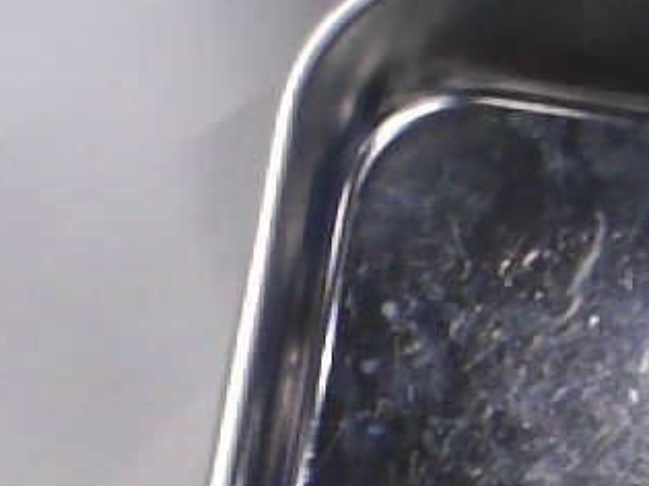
> how far away is the spot at x=625, y=147 from the camera in this shot
(Unit: centimetres)
approx. 16.3 centimeters
> Depth check: which is nearer the camera, the spot at x=254, y=299 or the spot at x=437, y=66?
the spot at x=254, y=299
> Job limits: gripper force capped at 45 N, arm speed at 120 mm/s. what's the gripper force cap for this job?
45 N
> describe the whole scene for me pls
A shiny metal tray with a rounded corner and raised rim fills the right side of the view. Its floor is dark with lots of bright scratches or specks. To the left is a plain, light grey surface.
> What's the z-distance of the spot at x=491, y=371 from the camera, in centimetres?
approx. 15.5 centimeters
> what depth is the silver tray at x=575, y=377 at
(Unit: centimetres)
approx. 15.7 centimeters
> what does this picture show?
A close-up of one corner of a shiny metal tray on a plain pale grey surface.
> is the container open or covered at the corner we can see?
It's open, with no lid over the visible corner.
